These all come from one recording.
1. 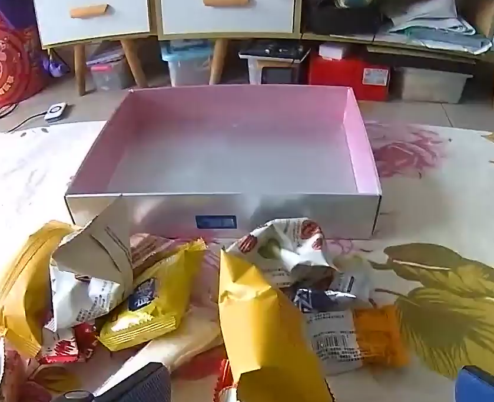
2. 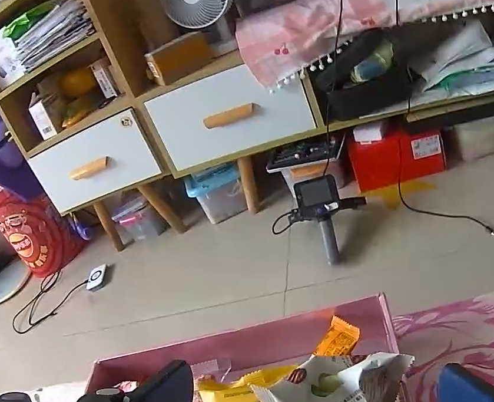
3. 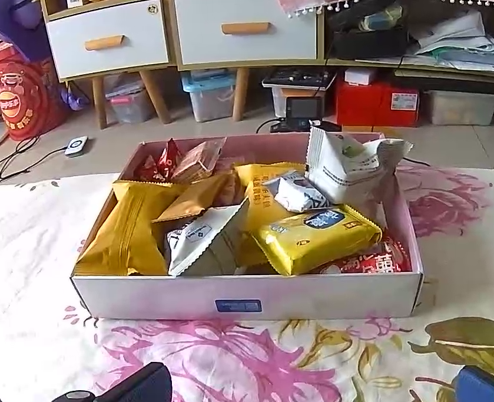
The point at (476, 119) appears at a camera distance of 115.6cm.
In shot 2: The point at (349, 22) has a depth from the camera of 87.2cm.
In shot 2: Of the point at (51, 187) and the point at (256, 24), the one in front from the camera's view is the point at (256, 24).
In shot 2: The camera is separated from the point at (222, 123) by 101.4cm.
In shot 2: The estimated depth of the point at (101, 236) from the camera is 143.6cm.
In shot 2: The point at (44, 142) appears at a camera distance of 109.9cm.
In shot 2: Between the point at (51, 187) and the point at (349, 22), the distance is 88.4cm.
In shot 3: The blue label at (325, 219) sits 31.6cm from the camera.
